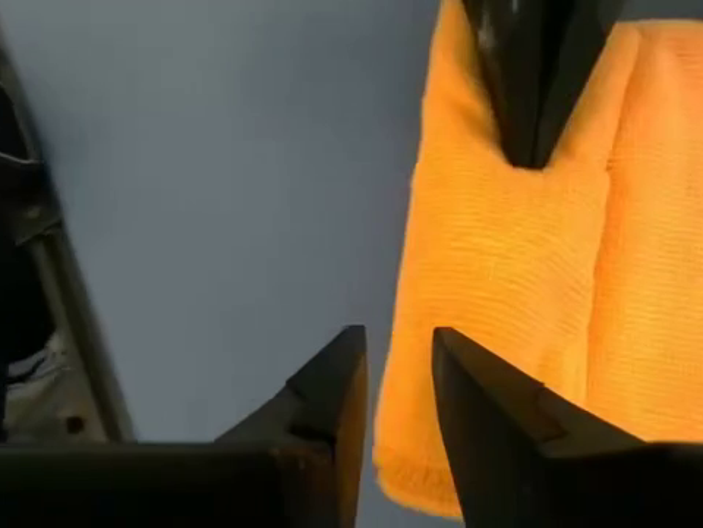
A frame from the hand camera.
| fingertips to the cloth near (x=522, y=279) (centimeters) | right 3; up 1; forward 2 |
